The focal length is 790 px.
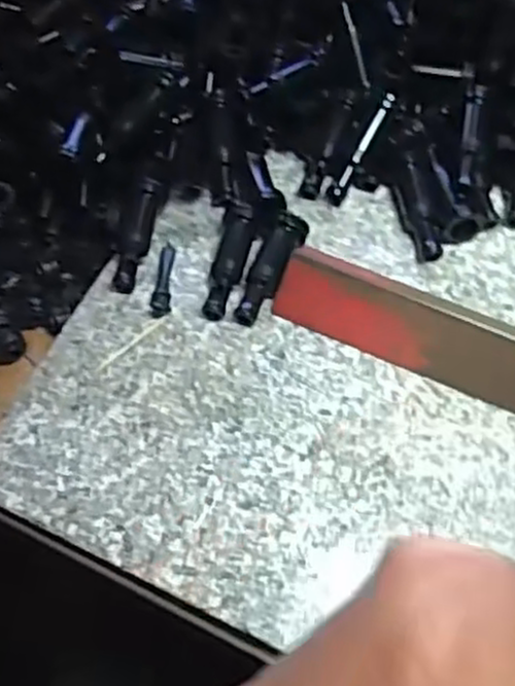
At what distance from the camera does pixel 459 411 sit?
0.404m

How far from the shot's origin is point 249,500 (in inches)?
14.74

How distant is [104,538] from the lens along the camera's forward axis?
0.362 m

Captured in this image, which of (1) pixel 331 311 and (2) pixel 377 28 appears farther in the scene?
(2) pixel 377 28

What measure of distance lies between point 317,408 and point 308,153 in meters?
0.167

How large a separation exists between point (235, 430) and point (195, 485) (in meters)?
0.035

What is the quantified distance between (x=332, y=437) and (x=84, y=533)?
0.127 meters

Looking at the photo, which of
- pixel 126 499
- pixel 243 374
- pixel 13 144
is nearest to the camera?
pixel 126 499

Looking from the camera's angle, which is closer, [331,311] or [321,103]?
[331,311]

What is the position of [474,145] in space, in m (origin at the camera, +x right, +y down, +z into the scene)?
(0.123, -0.112, 0.449)

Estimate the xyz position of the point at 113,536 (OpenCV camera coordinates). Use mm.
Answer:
(-66, 89, 363)

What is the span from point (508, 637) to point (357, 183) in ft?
1.277

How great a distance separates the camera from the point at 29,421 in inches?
15.45

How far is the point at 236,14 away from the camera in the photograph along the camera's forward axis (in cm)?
47.9

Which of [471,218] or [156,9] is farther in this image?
[156,9]

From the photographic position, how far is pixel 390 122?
46.7cm

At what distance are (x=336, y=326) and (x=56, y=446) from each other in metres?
0.159

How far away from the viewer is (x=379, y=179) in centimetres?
47.4

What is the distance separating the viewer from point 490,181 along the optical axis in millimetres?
473

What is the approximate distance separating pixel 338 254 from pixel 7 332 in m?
0.191

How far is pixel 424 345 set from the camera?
1.356 feet

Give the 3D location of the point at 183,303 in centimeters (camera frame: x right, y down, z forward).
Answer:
(-4.1, -2.2, 43.2)

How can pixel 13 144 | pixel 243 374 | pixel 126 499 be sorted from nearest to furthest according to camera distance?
1. pixel 126 499
2. pixel 243 374
3. pixel 13 144
